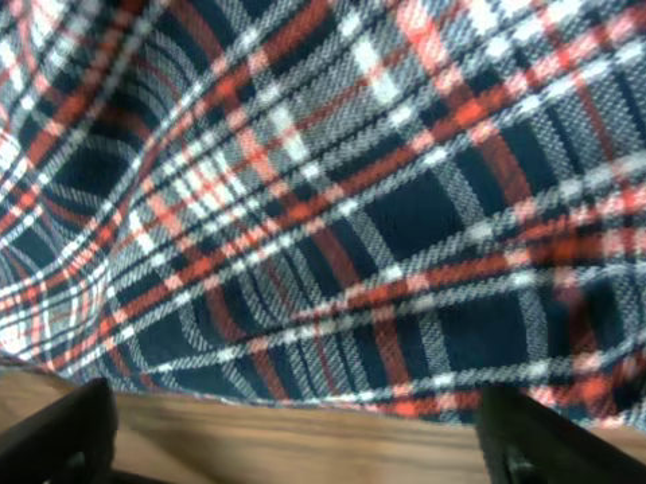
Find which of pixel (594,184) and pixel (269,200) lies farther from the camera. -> Pixel (269,200)
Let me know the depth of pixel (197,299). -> 15.2 cm
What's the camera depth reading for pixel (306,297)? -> 13.8 cm
